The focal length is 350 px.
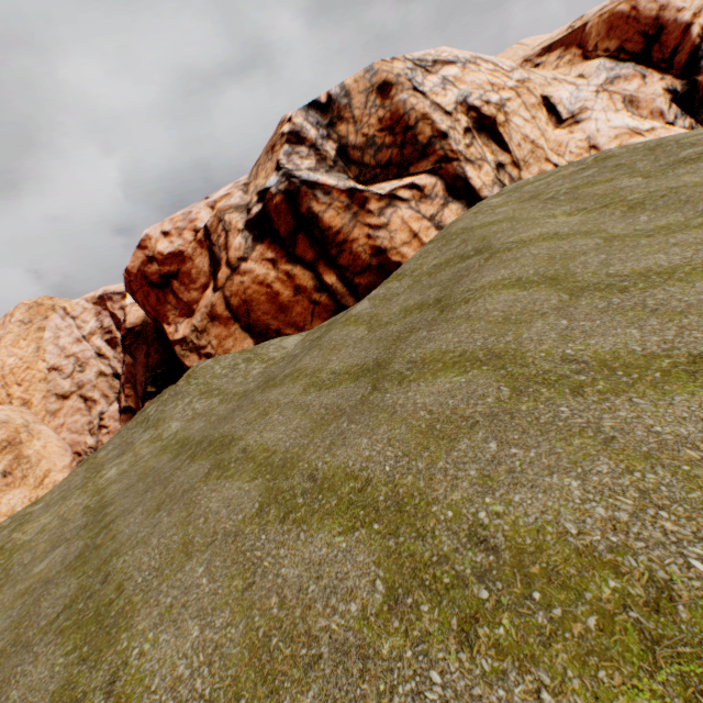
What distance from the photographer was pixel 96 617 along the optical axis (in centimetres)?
518

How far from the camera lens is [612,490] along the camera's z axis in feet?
9.95

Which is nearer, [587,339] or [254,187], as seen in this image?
[587,339]

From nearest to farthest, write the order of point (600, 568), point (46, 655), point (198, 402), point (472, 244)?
point (600, 568) < point (46, 655) < point (472, 244) < point (198, 402)

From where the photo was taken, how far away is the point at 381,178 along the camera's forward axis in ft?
70.8

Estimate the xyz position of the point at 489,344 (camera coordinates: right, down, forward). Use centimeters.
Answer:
(252, -13, 643)

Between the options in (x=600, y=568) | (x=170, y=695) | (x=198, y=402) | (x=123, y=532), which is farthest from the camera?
(x=198, y=402)

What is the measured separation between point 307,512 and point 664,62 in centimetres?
4170

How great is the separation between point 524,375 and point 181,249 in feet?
85.6

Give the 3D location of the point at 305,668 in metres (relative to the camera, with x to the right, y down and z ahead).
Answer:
(-0.38, 2.62, 2.90)

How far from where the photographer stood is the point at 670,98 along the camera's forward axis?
87.9ft

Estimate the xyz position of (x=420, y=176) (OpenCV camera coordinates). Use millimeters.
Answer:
(3830, -9774, 19609)

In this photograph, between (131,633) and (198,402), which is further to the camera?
(198,402)

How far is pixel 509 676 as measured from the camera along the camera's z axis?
7.46 feet

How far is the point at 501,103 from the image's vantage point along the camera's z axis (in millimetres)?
21656

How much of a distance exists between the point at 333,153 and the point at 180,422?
18.4 m

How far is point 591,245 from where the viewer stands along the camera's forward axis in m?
8.58

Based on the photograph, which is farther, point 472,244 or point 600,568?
point 472,244

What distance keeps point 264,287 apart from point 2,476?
1796 centimetres

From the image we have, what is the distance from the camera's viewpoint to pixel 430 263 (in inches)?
551

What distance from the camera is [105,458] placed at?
60.6 ft

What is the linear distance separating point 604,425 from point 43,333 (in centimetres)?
6939

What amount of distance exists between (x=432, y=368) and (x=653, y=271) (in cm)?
435
